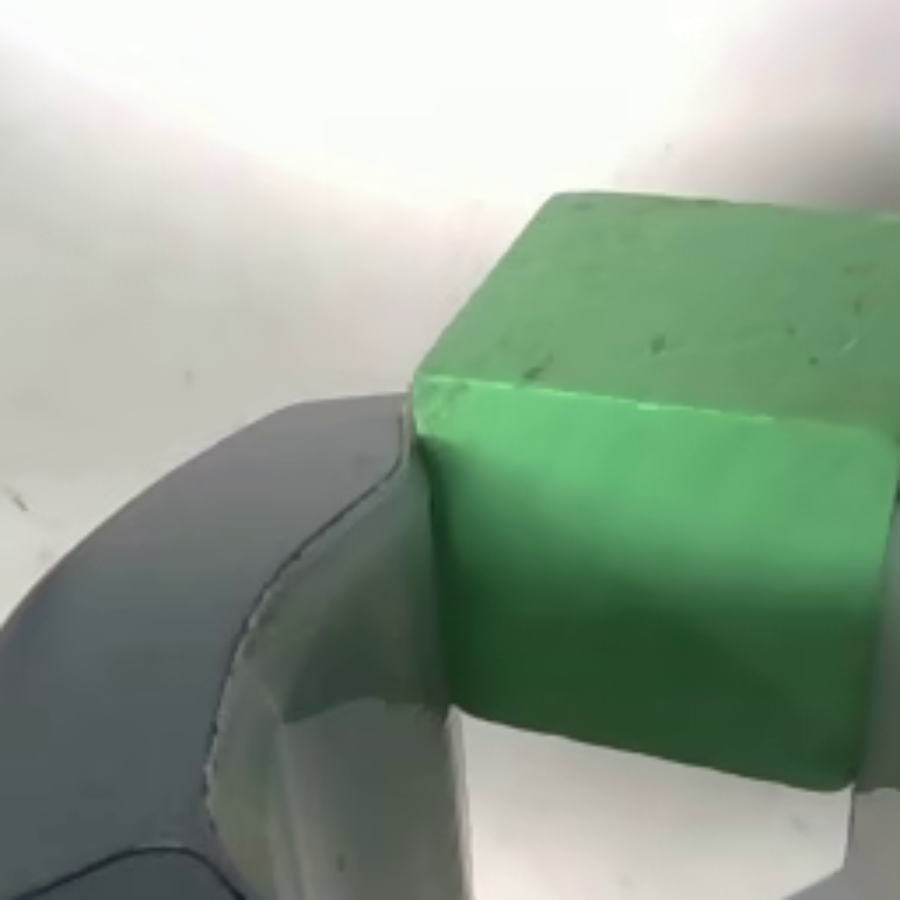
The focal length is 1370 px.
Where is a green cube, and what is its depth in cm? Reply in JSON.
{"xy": [677, 485], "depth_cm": 10.7}
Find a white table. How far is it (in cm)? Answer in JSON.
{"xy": [372, 12], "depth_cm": 24.7}
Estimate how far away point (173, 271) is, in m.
0.288
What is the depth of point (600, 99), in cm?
24.7
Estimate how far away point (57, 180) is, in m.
0.282
